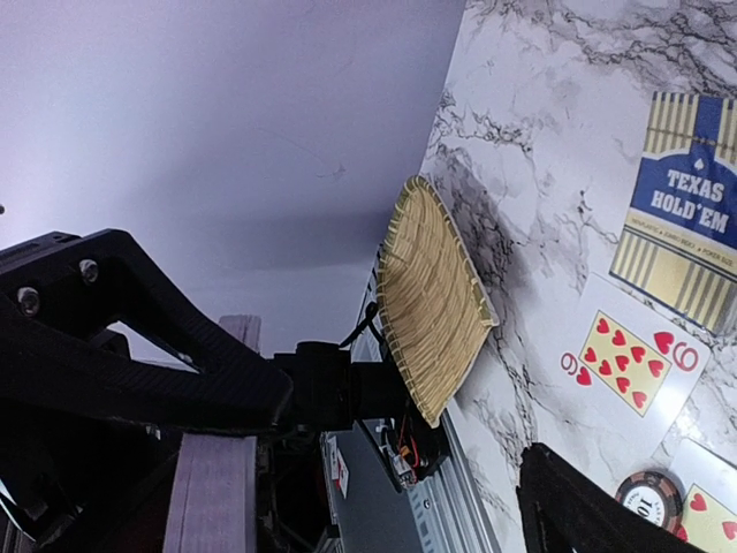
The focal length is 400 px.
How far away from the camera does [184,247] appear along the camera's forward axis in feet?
1.688

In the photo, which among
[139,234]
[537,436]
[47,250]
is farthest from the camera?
[139,234]

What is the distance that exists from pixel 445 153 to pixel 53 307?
37.2 cm

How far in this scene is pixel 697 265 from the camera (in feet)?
0.377

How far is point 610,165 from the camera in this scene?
7.17 inches

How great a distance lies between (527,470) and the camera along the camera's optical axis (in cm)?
8.8

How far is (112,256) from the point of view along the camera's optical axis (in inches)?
3.71

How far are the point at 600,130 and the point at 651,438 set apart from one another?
6.56 inches

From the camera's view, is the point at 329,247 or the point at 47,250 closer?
the point at 47,250

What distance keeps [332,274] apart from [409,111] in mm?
264

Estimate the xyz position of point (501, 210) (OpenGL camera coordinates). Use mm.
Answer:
(109, 48, -288)

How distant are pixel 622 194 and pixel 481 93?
0.186 m

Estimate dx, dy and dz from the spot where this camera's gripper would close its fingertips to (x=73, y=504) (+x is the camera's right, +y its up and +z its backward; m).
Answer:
(-0.101, -0.029, -0.003)

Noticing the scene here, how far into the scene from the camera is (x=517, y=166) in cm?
26.9

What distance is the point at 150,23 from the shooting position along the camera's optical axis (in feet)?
1.074

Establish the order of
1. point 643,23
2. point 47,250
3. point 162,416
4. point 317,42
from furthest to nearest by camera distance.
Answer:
point 317,42
point 643,23
point 47,250
point 162,416

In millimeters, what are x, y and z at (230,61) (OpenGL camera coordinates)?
(-140, 232, -378)

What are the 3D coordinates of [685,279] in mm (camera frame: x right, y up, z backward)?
(130, -2, -120)

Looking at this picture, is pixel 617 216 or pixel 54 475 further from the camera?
pixel 617 216

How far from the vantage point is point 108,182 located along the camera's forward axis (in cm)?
43.0

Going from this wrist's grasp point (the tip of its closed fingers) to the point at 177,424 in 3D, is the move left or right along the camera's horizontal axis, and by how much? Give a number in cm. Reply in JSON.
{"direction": "left", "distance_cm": 3.5}

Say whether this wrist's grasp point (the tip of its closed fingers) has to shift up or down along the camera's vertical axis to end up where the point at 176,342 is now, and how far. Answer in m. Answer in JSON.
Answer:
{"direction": "up", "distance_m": 0.035}

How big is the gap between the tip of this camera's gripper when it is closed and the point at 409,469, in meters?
0.309

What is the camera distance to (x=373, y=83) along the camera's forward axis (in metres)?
0.424

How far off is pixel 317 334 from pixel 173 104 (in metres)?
0.430

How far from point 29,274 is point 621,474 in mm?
248

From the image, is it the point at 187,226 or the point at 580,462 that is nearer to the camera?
the point at 580,462
